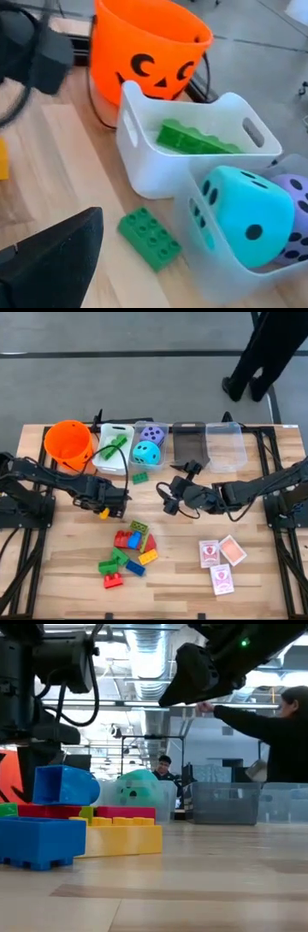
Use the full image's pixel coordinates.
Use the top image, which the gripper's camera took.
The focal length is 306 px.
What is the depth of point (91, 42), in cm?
43.0
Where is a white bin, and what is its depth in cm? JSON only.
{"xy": [140, 160], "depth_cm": 33.6}
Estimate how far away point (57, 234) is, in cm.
8.2
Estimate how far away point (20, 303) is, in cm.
6.3
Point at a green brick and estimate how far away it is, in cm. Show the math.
Location: (151, 238)
Edge pixels: (127, 214), (170, 262)
Apparent span = √((170 - 127)² + (262 - 214)²) = 64 px
Physical span ≈ 6.6 cm
Depth = focal length · physical span / apparent span = 306 · 6.6 / 64 = 31.6 cm
